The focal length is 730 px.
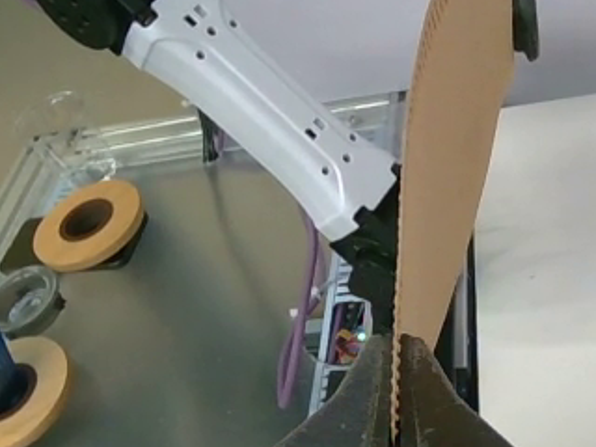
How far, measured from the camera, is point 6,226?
2.962 feet

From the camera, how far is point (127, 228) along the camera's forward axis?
0.774 m

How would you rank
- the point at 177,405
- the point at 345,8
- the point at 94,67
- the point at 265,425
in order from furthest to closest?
the point at 94,67
the point at 345,8
the point at 177,405
the point at 265,425

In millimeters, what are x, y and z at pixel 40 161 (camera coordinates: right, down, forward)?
(-318, -76, 967)

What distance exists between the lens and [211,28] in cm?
48.6

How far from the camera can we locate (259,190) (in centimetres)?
79.8

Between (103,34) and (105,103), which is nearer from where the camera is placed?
(103,34)

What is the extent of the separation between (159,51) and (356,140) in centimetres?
14.2

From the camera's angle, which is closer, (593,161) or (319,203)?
(319,203)

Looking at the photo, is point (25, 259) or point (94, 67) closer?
point (25, 259)

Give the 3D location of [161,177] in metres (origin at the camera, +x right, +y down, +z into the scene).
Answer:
(-0.155, -0.051, 0.876)

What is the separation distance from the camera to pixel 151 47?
0.477m

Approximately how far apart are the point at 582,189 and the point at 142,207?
0.449m

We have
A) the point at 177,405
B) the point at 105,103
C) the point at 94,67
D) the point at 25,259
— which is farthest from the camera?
the point at 94,67

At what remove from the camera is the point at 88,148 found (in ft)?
3.093

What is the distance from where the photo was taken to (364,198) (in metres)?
0.506

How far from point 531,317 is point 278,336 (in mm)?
223

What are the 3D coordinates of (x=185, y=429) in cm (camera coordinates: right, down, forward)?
(-9.4, 17.3, 62.2)

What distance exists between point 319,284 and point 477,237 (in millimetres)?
153

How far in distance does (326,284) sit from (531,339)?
0.657 feet

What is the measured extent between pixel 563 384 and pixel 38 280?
53.9cm

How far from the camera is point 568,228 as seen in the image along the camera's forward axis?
0.626 meters

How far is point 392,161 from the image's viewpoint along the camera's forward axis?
20.70 inches
